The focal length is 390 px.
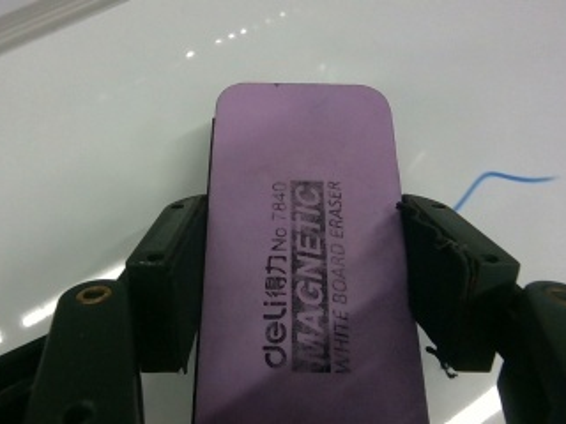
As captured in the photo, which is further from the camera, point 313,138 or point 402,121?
point 402,121

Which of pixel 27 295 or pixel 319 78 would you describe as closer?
pixel 27 295

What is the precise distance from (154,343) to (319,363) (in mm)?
33

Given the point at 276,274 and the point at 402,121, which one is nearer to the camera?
the point at 276,274

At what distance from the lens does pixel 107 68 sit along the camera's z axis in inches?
5.79

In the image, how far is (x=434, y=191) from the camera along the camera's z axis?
0.14 metres

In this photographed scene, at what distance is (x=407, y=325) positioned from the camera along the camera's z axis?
0.270 feet

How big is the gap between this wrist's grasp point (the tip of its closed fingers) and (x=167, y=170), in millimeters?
54

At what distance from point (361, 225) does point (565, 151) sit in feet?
0.34

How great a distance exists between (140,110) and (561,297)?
0.445ft

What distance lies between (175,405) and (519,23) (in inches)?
7.69

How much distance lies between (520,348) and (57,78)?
0.547ft

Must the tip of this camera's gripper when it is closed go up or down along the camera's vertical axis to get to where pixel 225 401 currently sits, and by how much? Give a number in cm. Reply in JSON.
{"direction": "down", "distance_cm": 3.0}

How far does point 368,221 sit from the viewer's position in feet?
0.29

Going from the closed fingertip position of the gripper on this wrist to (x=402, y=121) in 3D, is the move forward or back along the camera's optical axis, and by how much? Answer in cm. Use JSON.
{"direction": "forward", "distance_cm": 3.1}

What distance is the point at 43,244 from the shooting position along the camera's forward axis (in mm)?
122

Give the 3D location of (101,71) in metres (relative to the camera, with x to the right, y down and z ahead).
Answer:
(-0.071, -0.055, 0.146)

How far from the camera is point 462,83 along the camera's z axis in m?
0.15

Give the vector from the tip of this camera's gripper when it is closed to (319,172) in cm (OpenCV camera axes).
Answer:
(0.4, -1.7, -2.0)

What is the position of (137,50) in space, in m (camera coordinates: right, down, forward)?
(-0.058, -0.065, 0.151)

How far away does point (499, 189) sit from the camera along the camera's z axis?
137 mm

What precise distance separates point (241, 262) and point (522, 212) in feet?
0.34

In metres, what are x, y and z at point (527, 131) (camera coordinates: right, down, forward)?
(0.091, -0.030, 0.146)

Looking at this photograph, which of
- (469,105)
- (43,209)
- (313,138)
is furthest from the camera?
(469,105)

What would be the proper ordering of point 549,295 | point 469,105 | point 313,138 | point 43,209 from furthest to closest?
point 469,105, point 43,209, point 313,138, point 549,295

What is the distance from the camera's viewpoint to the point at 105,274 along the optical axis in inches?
4.70

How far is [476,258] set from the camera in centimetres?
6.7
